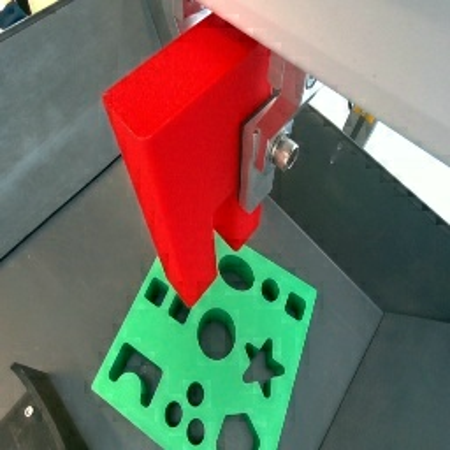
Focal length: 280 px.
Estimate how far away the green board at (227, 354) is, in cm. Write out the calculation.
Physical size ≈ 24.0 cm
Opposite edges: (121, 326), (296, 372)
Size in pixels = √((296 − 121)² + (372 − 326)²) = 181 px
Depth = focal length × physical size ÷ size in pixels = 280 × 24.0 ÷ 181 = 37.1 cm
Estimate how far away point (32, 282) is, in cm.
43.8
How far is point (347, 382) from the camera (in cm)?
40.8
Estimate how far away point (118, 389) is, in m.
0.344
